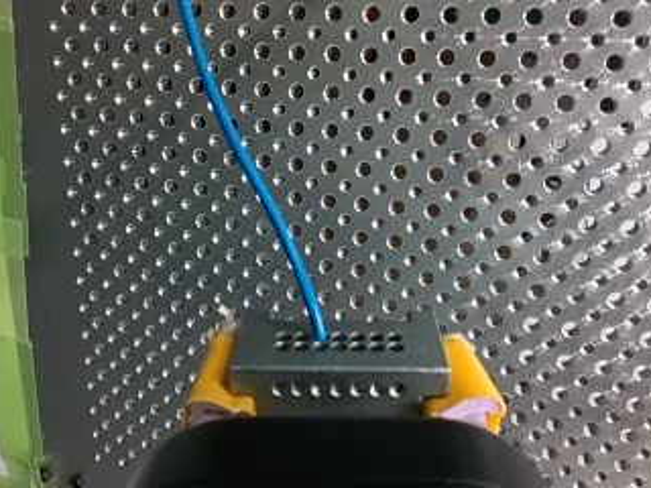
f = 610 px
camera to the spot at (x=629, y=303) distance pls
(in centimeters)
31.5 cm

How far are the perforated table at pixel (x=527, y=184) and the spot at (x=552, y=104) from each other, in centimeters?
4.0 cm

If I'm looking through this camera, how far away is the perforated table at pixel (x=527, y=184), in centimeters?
31.4 cm

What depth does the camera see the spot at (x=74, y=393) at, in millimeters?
430 mm

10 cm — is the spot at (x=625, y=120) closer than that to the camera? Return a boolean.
False

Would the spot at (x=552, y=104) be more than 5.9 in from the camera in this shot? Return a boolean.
True

